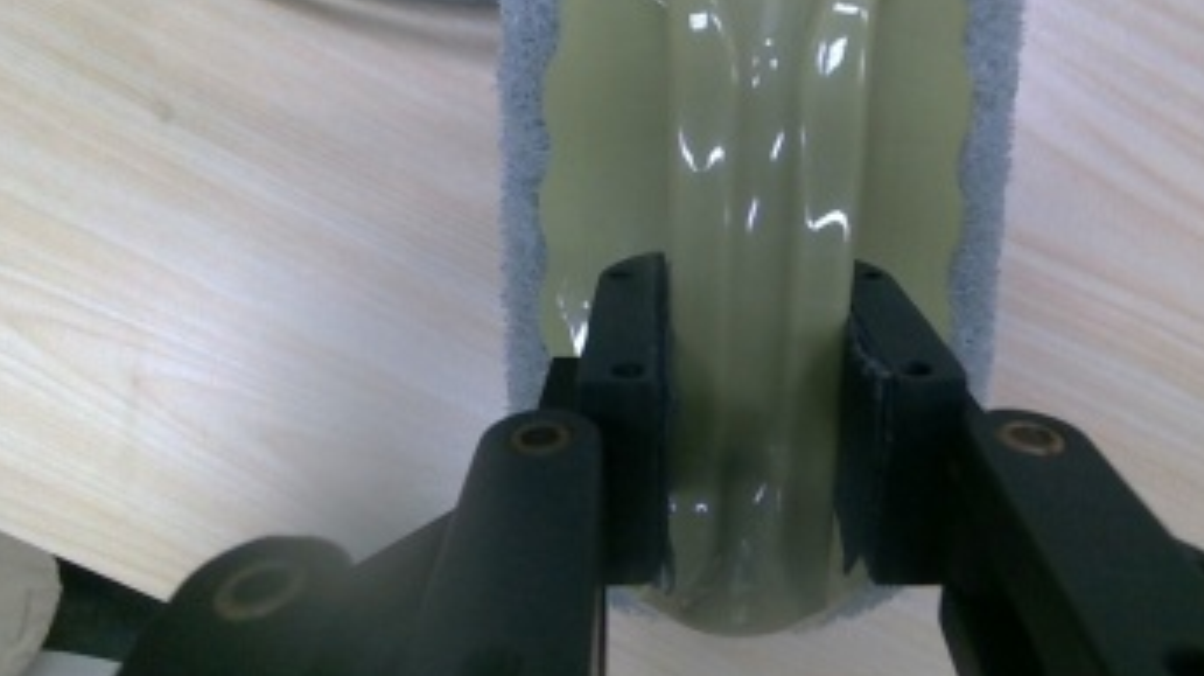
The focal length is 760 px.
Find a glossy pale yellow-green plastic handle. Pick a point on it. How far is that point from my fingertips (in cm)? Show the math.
Where the fingertips would meet: pixel (731, 317), depth: about 11.2 cm
Glossy pale yellow-green plastic handle: pixel (757, 89), depth: about 8.4 cm
Ahead = object depth - fingertip depth = 8.4 - 11.2 = -2.8 cm
Right of the fingertips: about 0.1 cm
Down from the fingertips: about -2.7 cm
Distance = sqrt(ahead^2 + right^2 + down^2) = sqrt((-2.8)^2 + 0.1^2 + (-2.7)^2) = 3.9 cm
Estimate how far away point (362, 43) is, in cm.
20.6
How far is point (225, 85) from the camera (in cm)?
20.9
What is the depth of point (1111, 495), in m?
0.06
